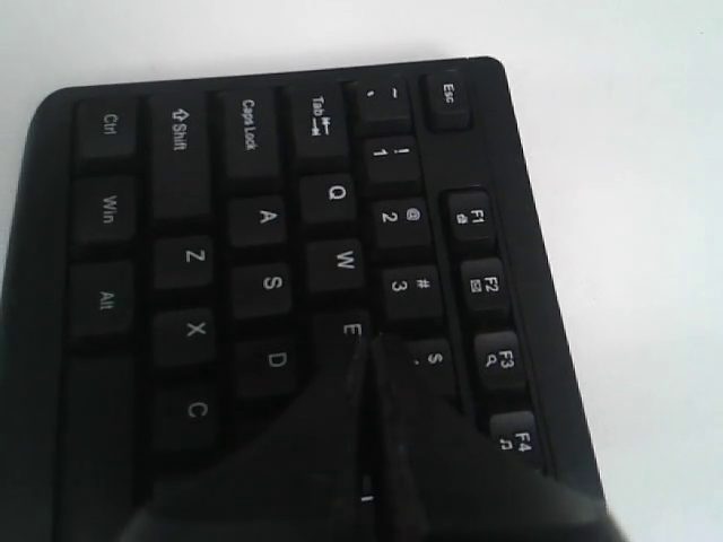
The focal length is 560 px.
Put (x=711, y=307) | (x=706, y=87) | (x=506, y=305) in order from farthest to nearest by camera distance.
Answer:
(x=706, y=87), (x=711, y=307), (x=506, y=305)

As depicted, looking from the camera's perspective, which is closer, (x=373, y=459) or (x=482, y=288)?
(x=373, y=459)

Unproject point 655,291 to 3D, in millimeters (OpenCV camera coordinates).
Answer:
(89, 13, 170)

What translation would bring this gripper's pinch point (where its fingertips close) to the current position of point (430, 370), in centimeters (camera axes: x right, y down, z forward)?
(1.6, -0.4, 1.6)

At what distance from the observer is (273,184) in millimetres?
151

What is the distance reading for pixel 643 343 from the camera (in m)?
0.17

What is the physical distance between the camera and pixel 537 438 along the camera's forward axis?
0.434ft

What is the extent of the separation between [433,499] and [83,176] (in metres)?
0.13

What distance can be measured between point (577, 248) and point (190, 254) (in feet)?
0.38

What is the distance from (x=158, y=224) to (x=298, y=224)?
36mm

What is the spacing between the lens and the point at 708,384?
0.533 feet

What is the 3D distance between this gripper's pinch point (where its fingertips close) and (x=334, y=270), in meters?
0.04

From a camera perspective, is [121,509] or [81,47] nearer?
[121,509]

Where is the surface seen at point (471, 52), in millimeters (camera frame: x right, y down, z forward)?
(38, -68, 192)

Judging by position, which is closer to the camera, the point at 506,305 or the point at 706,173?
the point at 506,305

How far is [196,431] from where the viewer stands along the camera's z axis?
5.07 inches

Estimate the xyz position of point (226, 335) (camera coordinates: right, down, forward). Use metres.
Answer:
(-0.033, 0.021, 0.137)

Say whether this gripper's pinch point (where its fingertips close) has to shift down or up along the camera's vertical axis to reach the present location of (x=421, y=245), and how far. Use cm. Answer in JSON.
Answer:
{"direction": "up", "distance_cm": 3.5}

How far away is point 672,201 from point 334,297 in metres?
0.12

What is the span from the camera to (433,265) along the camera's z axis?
0.14 metres

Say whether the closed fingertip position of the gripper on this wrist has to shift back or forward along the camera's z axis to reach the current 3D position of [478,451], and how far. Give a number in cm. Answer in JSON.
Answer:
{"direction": "back", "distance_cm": 4.9}

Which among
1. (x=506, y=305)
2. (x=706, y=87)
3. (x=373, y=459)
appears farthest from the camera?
(x=706, y=87)

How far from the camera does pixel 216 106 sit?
0.16 meters

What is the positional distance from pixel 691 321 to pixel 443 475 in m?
0.14

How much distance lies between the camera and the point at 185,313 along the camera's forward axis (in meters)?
0.14

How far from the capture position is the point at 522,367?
13.7 cm

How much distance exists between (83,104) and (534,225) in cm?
12.9
